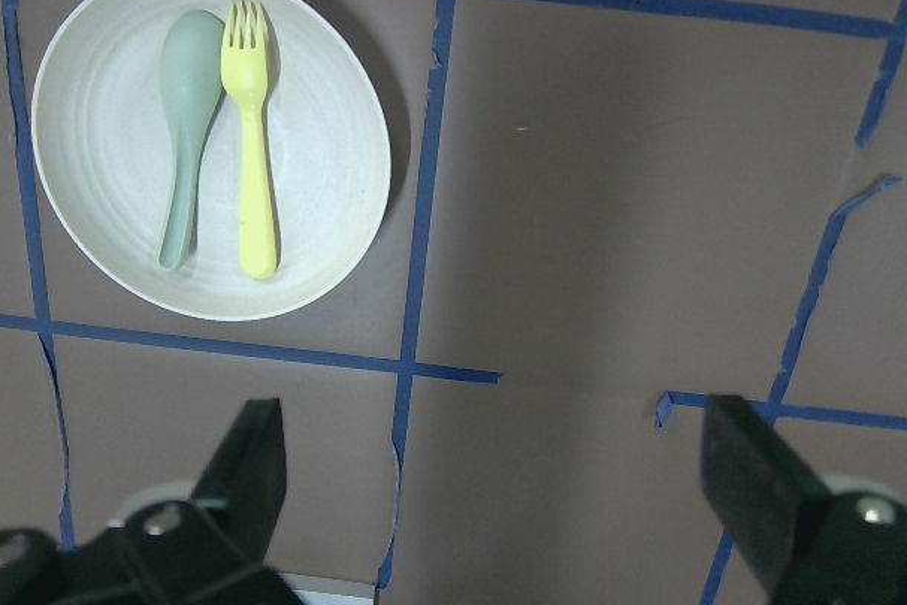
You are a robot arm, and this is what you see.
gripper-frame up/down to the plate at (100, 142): Up by 5 cm.
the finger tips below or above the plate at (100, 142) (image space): Below.
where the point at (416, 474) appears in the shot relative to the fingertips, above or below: Below.
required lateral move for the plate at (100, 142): Left.
